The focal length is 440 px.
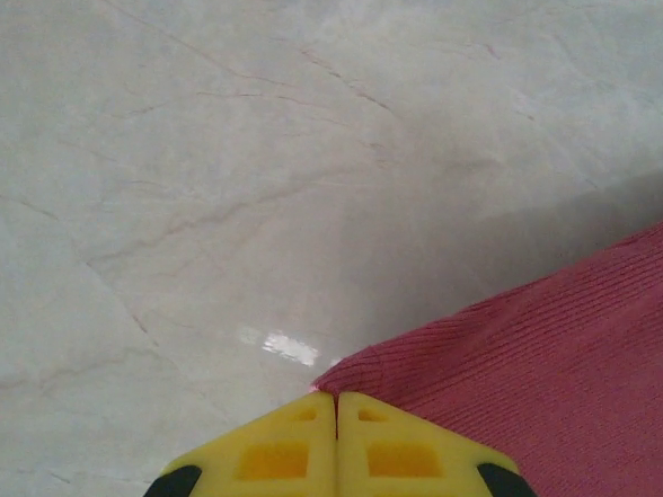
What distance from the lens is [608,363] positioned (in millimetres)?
167

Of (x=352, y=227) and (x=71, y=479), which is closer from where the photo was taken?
(x=352, y=227)

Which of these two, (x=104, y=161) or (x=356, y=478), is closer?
(x=356, y=478)

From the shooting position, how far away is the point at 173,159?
0.18 meters

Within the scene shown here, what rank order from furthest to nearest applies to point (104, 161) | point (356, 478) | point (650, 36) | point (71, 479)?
1. point (71, 479)
2. point (104, 161)
3. point (650, 36)
4. point (356, 478)

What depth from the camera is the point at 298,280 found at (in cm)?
18.4

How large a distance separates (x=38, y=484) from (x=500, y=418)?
0.776 ft

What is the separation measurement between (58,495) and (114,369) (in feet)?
0.29

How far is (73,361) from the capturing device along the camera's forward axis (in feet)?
0.69

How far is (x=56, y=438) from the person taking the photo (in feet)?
0.73

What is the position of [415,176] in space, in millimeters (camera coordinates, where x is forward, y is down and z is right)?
(167, -27, 32)

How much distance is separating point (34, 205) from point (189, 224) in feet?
0.24

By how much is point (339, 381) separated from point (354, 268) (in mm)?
75

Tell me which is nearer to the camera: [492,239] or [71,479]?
[492,239]

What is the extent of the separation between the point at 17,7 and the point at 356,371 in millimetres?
196

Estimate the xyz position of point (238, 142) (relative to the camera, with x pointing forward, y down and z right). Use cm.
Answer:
(17.5, -4.2, -3.7)

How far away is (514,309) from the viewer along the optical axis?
147 millimetres

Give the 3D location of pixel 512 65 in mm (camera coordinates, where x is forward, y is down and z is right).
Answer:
(154, -64, 63)

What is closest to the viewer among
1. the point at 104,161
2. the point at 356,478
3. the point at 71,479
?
the point at 356,478

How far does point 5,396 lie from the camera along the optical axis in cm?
22.3

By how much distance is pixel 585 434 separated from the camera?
179mm

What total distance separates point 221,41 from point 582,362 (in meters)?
0.18

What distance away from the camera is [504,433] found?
169mm
